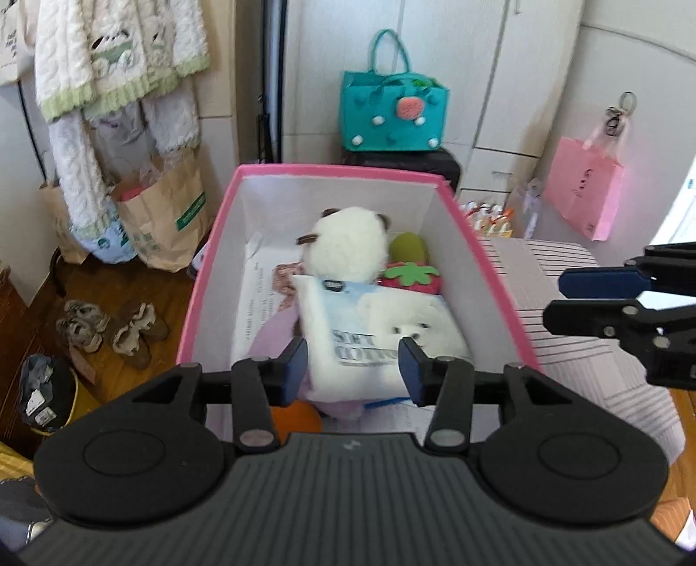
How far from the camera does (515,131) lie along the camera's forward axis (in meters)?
1.050

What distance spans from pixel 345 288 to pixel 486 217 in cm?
117.5

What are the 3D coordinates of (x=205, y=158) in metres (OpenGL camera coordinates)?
(-0.547, 0.419, -1.095)

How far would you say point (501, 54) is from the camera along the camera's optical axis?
0.830 meters

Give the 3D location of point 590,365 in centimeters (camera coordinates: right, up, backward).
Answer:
(28.2, -11.3, -29.2)

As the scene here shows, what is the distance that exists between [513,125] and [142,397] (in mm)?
1305

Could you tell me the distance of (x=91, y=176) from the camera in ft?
1.865

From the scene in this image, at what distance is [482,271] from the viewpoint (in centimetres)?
23.7

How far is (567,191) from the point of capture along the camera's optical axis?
91.2 cm

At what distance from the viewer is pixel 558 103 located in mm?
960

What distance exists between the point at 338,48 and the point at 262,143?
1.779ft

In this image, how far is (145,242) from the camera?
86.6 centimetres

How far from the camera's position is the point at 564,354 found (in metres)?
0.303

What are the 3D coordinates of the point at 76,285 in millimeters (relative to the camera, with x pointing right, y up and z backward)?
(-1179, -73, -1024)

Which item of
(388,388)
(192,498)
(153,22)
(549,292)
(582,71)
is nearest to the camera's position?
(192,498)

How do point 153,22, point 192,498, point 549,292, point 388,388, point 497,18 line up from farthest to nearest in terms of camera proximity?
point 497,18
point 153,22
point 549,292
point 388,388
point 192,498

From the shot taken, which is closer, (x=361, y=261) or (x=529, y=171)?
(x=361, y=261)

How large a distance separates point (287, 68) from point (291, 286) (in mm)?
812

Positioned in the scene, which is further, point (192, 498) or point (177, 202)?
point (177, 202)

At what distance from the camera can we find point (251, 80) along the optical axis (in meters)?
1.021

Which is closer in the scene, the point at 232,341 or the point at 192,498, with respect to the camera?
the point at 192,498

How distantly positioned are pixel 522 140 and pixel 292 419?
1283 millimetres

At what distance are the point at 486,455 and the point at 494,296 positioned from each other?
186 mm
